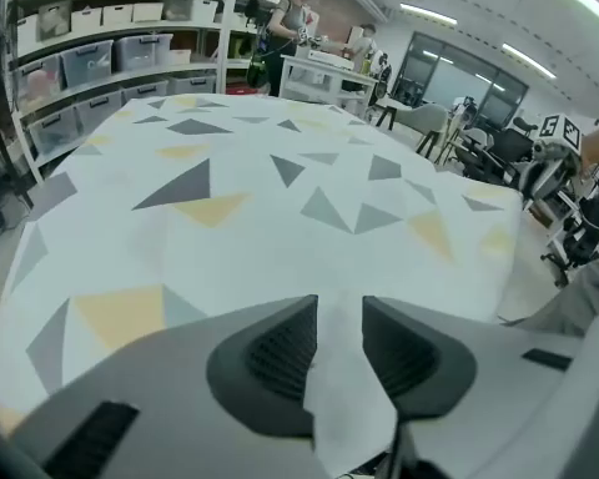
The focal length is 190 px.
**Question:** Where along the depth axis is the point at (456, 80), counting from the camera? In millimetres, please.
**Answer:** 2782 mm

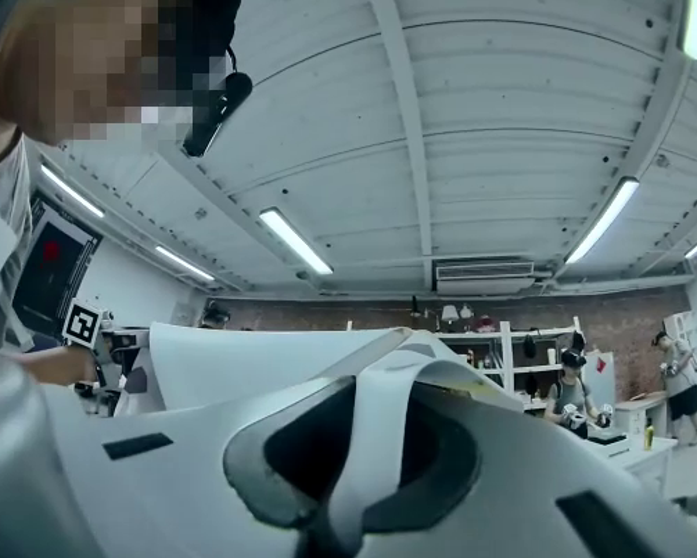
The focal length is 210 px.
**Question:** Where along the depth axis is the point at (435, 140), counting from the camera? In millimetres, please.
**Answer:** 1294 mm

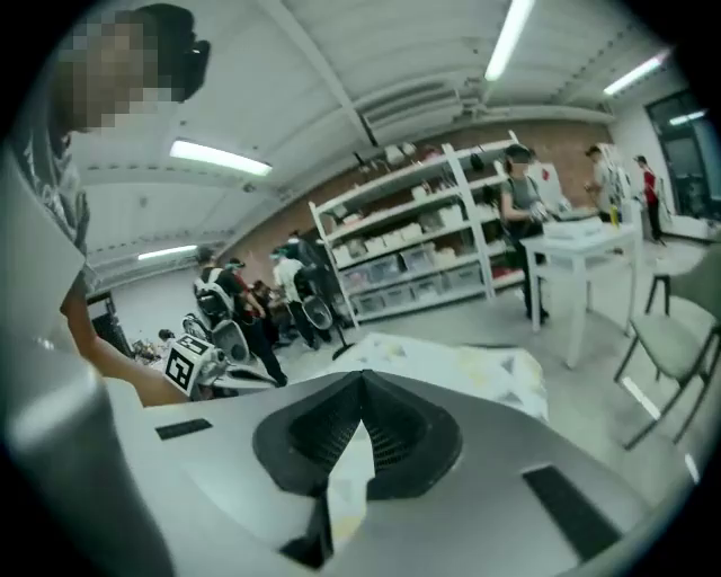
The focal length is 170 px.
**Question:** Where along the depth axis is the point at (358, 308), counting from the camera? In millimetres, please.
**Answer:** 2542 mm

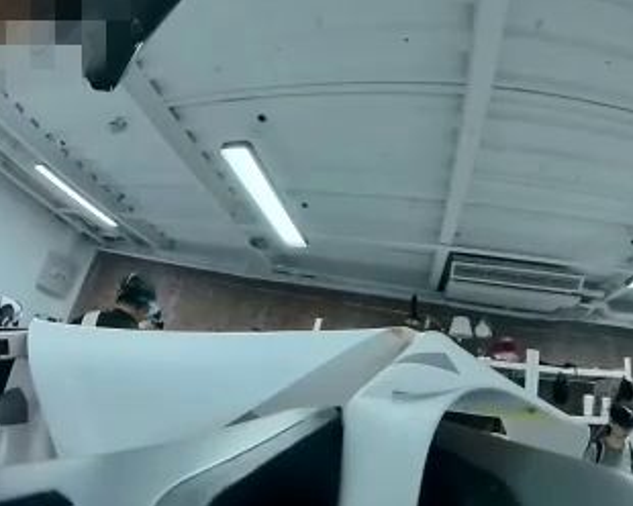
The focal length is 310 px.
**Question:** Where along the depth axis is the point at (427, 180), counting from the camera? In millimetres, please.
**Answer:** 2096 mm

